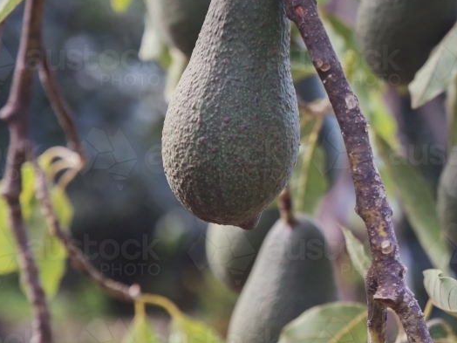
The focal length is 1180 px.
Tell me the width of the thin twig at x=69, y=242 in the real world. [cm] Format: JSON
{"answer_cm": 0.5}
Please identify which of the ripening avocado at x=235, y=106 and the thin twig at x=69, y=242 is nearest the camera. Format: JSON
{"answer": "ripening avocado"}
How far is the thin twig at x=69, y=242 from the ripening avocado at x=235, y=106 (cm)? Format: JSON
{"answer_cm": 25.6}
